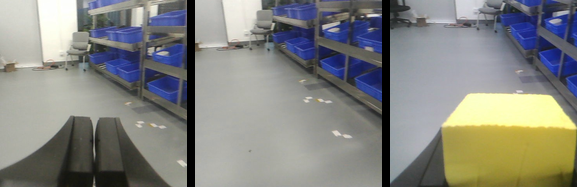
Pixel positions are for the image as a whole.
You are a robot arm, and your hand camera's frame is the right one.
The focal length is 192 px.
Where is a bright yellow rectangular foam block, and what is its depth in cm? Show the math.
Location: (508, 136)
Endpoints: (442, 139), (576, 139)
Size in the image = 576 − 442 = 134 px
Physical size ≈ 5.3 cm
Distance from the camera = focal length × physical size ÷ size in the image = 192 × 5.3 ÷ 134 = 7.6 cm
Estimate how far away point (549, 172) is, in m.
0.08
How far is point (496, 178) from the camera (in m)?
0.08
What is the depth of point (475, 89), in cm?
209.9
